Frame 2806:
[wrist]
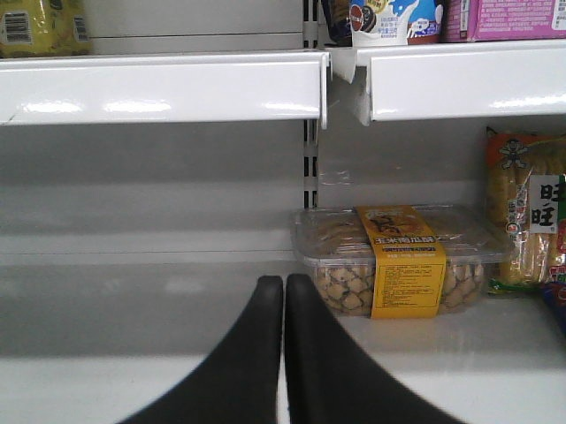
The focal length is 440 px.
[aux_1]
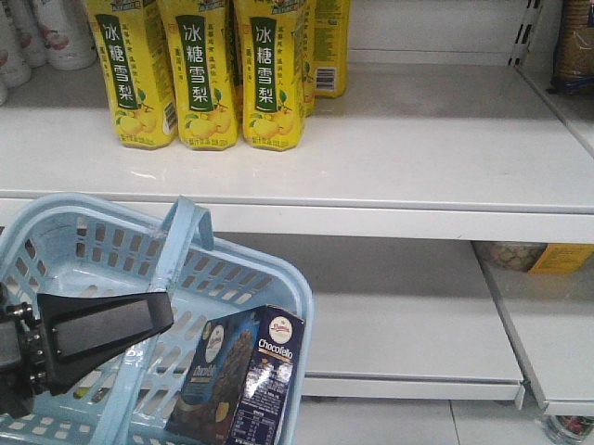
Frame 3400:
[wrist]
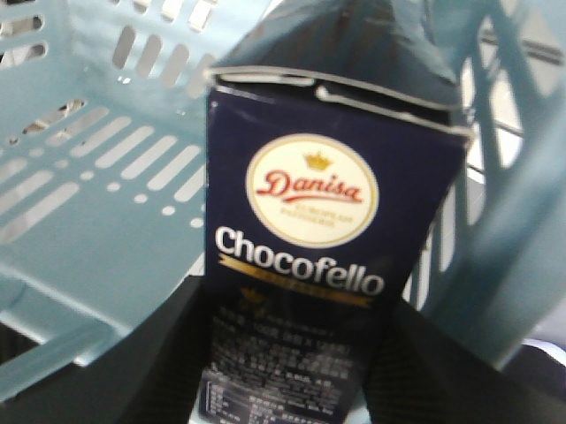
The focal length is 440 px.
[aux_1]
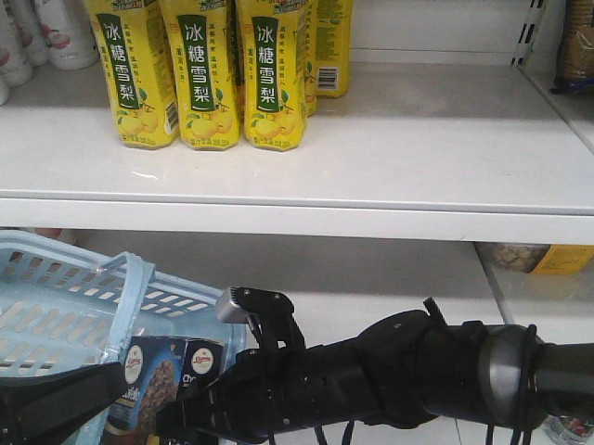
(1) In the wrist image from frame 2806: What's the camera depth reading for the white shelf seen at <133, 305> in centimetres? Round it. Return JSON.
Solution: {"estimate_cm": 55}
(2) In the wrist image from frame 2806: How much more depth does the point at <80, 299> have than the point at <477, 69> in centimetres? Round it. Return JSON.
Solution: {"estimate_cm": 38}
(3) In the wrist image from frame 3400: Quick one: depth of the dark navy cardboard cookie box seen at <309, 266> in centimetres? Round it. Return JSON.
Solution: {"estimate_cm": 8}
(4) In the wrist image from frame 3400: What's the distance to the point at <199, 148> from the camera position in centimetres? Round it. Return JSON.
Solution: {"estimate_cm": 29}
